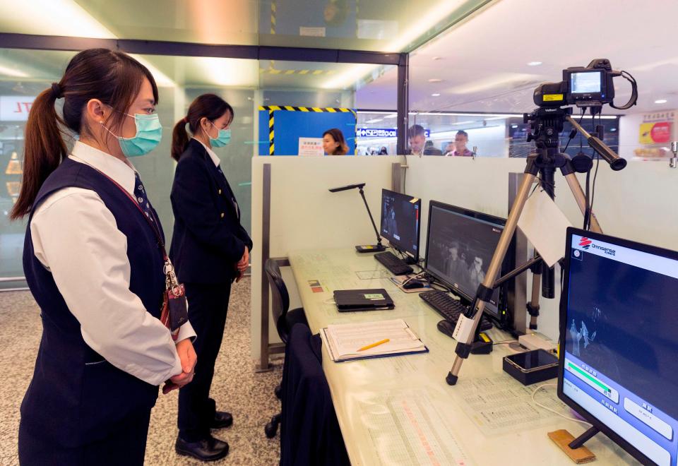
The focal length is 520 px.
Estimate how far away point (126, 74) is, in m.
1.265
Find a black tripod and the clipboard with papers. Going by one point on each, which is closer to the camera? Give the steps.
Black tripod: pixel (545, 171), depth: about 134.2 cm
Clipboard with papers: pixel (366, 339), depth: about 158.3 cm
Compare the depths: 134.2 < 158.3
Closer: black tripod
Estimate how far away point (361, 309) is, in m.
1.856
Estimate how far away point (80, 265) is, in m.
1.096
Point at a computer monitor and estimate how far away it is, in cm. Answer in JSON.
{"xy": [462, 250], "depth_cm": 175.0}
